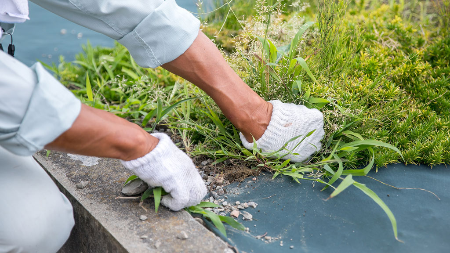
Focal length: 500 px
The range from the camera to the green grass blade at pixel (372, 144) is 0.956 meters.
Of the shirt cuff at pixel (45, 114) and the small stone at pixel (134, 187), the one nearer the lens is the shirt cuff.
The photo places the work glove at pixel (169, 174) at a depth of 0.842 meters.
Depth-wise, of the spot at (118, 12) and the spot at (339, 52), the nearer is the spot at (118, 12).
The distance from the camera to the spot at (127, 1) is 0.897 meters.
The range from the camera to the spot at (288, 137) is 1.004 meters.
